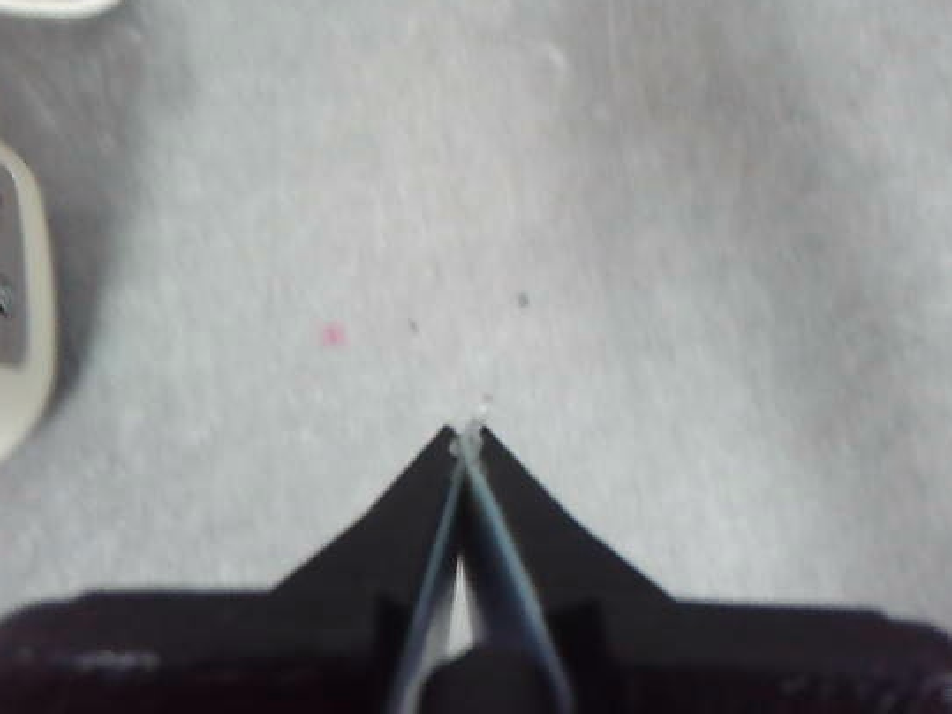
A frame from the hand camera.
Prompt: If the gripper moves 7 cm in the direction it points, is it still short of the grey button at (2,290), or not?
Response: yes

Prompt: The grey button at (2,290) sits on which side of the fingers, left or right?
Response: left

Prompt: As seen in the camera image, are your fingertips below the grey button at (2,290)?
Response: yes

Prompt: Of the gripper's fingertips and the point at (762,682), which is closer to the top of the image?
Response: the gripper's fingertips

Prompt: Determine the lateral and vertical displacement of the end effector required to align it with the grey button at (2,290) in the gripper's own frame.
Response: 17.5 cm left, 3.6 cm down

